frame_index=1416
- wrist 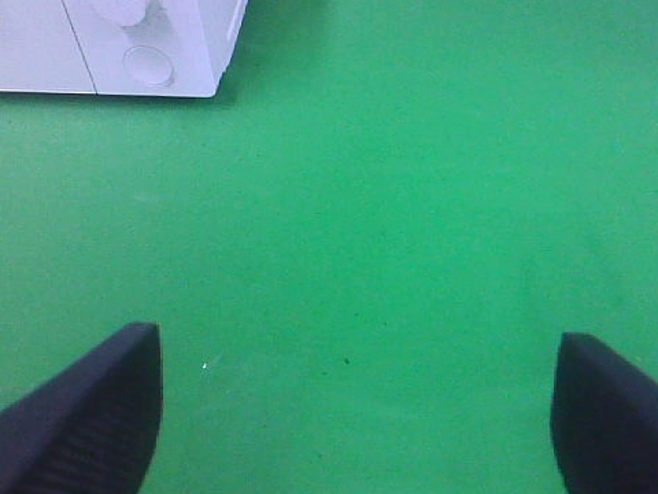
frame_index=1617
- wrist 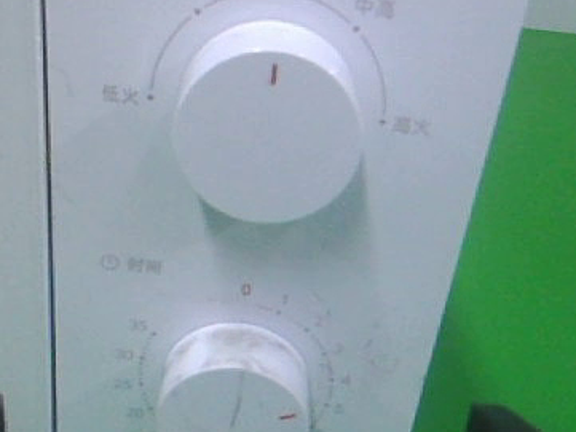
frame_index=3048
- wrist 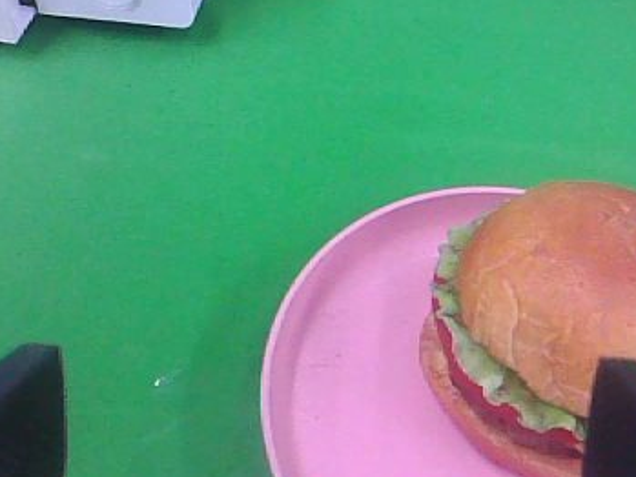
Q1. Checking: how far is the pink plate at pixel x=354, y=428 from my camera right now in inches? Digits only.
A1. 15.1

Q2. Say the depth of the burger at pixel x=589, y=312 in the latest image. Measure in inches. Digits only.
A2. 12.4

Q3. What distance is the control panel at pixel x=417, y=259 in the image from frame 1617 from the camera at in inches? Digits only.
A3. 7.2

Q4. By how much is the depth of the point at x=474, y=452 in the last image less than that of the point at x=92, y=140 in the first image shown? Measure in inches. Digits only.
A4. 5.8

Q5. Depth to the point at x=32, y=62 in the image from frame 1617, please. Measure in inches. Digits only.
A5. 6.3

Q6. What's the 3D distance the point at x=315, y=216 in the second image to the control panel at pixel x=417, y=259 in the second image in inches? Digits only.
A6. 1.0

